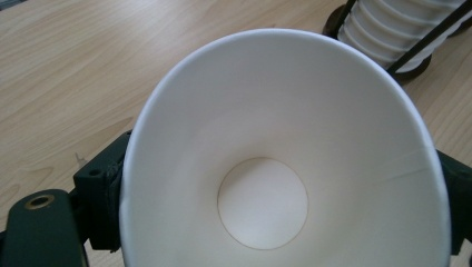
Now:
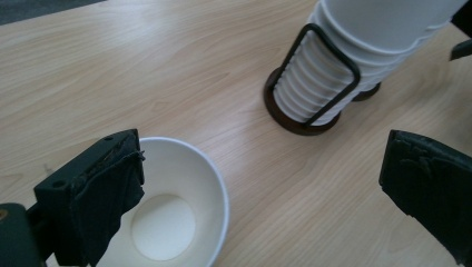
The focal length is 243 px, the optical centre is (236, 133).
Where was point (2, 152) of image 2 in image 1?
[29, 145]
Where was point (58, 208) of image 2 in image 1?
on the gripper
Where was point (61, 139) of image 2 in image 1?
[90, 123]
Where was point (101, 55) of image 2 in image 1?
[123, 23]
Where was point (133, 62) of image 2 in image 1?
[159, 27]
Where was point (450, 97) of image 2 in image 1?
out of view
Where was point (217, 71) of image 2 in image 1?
[260, 24]
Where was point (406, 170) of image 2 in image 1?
on the gripper
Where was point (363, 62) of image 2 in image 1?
out of view
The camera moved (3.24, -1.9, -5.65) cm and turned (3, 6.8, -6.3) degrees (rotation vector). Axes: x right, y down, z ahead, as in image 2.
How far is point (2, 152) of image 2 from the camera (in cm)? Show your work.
In image 1: (29, 145)
Lens distortion: small
With the camera's turn undone = (29, 145) rotated by (-3, -6.8, 6.3) degrees = (-28, 133)
Shift in x = -28 - 2 = -30 px
Pixels from centre = -28 - 236 = -264 px
Depth = (focal length · move right - pixels from centre · move ahead) / shift = (243 · 3.24 - (-264) · (-5.65)) / (-30) = (787.32 - 1491.6) / (-30) = -704.28 / (-30) = 23.5 cm
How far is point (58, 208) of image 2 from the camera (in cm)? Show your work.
In image 1: it moves with the camera, so can't triangulate
Depth by eye ≈ 5.6 cm
